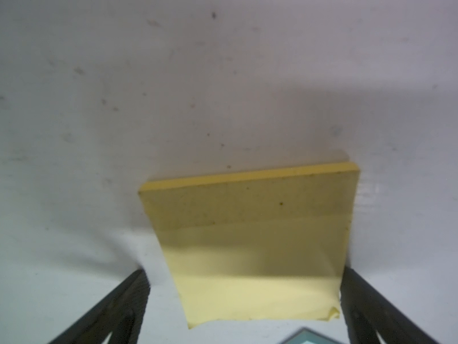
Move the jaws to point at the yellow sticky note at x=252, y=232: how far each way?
right: 0.001 meters, up: 0.038 meters
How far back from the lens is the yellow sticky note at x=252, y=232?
about 0.069 meters
